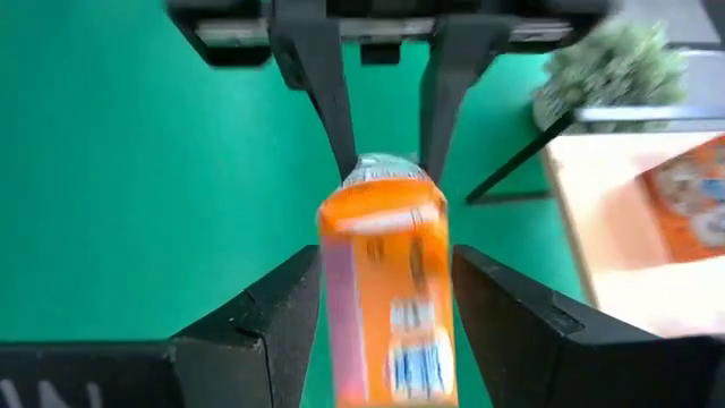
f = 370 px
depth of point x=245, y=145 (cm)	40.1
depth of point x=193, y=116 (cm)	40.3
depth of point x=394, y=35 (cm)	16.6
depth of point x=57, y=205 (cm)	34.8
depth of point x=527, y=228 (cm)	42.0
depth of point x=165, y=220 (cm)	36.0
